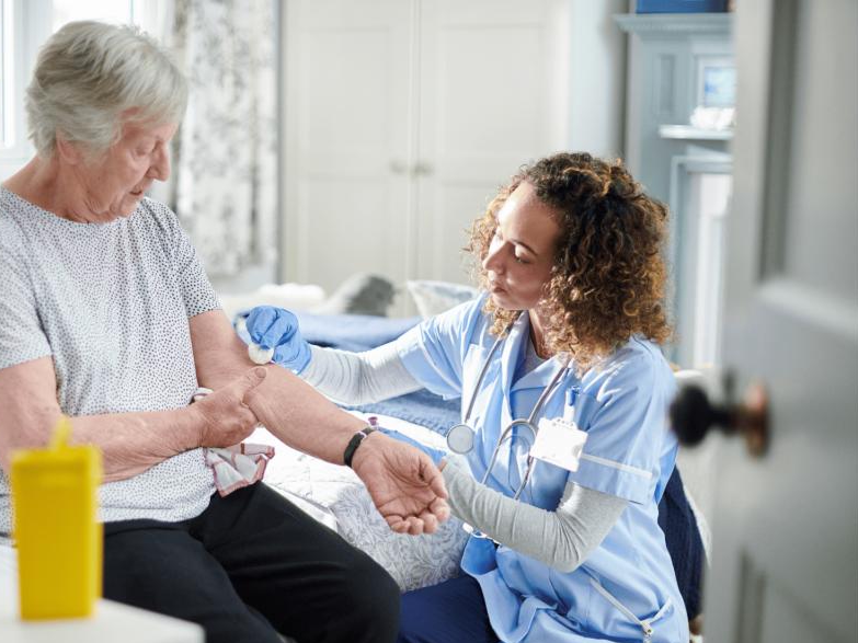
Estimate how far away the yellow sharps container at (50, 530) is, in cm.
86.6
